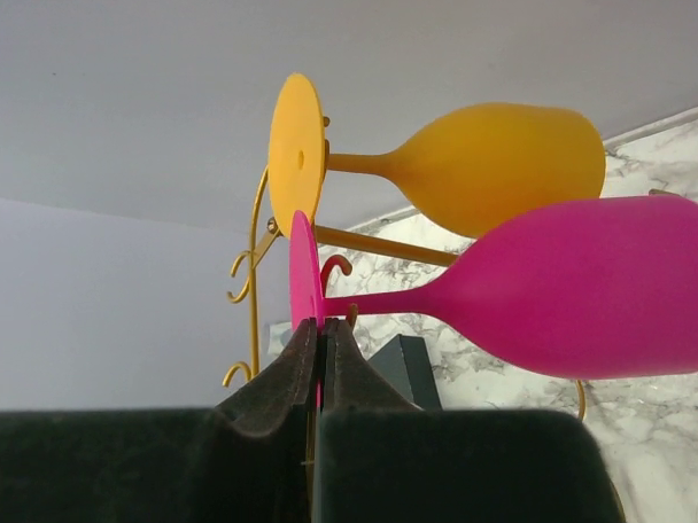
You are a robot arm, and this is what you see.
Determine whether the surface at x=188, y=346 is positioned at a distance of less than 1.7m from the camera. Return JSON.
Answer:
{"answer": true}
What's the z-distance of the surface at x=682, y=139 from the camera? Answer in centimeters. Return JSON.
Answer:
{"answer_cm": 38.0}
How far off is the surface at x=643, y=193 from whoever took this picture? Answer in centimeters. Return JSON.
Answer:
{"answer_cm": 40.3}
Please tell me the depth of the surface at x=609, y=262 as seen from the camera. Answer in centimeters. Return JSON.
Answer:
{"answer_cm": 13.9}
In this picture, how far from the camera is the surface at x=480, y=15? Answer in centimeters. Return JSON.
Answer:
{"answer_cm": 31.0}
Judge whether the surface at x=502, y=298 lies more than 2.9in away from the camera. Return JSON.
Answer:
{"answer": true}
